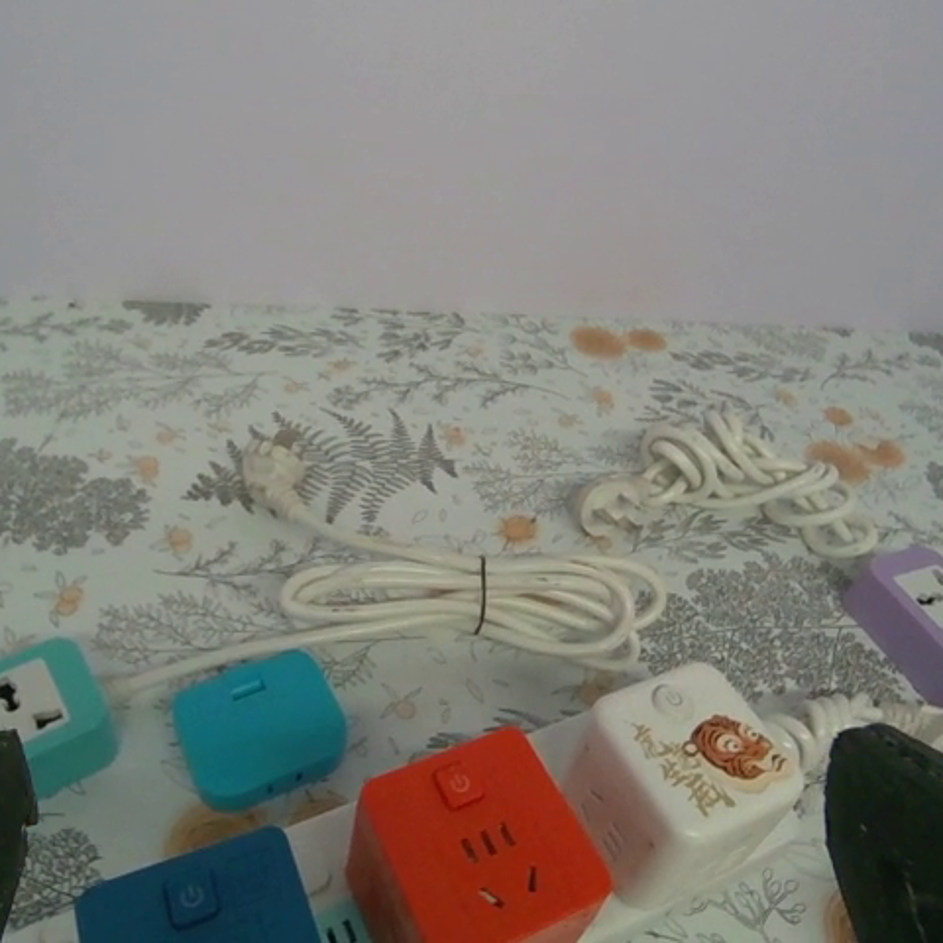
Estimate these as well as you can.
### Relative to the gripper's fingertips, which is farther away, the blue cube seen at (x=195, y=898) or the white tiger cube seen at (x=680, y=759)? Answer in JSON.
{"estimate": "white tiger cube"}

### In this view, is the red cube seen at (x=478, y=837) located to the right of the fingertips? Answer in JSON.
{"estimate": true}

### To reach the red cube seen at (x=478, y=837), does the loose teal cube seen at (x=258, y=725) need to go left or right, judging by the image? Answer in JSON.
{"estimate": "right"}

